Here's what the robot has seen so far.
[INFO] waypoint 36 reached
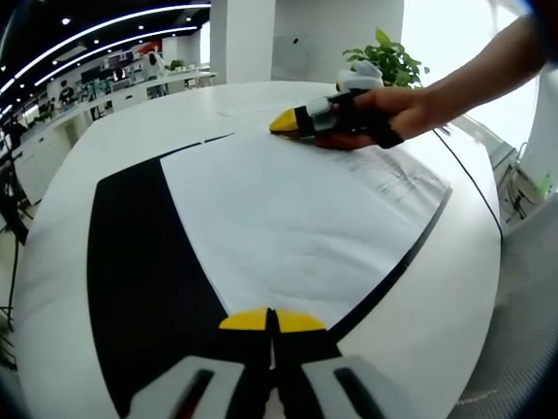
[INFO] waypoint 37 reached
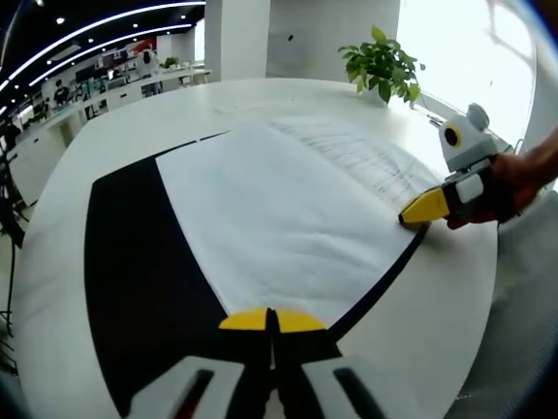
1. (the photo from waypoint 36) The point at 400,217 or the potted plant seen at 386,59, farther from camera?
the potted plant seen at 386,59
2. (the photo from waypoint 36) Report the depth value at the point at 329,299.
~12.6 cm
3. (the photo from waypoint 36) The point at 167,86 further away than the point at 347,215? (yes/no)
yes
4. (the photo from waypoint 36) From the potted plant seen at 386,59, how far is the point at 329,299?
~96.2 cm
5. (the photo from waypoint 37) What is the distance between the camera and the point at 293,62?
~262.5 cm
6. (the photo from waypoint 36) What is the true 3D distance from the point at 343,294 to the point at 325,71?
~312.3 cm
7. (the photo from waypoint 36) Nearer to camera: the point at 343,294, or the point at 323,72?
the point at 343,294
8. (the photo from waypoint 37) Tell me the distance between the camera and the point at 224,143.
~28.2 cm
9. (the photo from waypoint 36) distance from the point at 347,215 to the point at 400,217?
~6.2 cm
